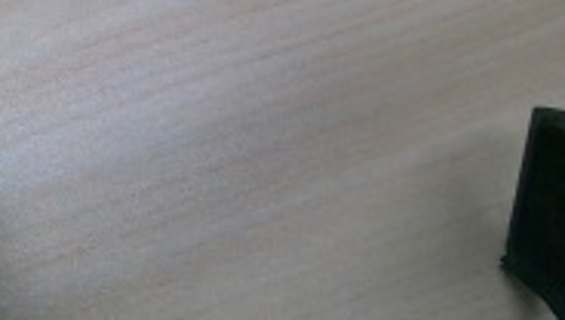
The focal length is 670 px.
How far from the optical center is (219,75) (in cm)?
11.3

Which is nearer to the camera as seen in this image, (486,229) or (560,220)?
(560,220)

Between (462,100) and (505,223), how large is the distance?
2.2 centimetres

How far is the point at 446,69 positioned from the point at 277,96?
0.03 m

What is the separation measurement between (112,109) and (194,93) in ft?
0.05

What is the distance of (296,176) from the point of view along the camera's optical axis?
108 mm

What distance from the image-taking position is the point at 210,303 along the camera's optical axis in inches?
3.85

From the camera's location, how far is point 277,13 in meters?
0.12

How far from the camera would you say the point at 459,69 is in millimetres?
121

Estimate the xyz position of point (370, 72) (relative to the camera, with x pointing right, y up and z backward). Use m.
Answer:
(0.014, 0.015, -0.118)

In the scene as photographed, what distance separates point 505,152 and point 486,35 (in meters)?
0.02

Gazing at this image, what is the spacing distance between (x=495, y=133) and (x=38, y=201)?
7.5 centimetres

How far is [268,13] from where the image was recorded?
0.12m

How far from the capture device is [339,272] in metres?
0.10

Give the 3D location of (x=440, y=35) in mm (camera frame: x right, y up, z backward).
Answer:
(27, 22, -123)

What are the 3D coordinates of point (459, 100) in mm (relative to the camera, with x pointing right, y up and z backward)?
(29, 10, -118)

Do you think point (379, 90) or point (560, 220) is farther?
point (379, 90)

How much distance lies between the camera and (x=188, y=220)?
0.10 m

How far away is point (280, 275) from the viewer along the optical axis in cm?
10.1
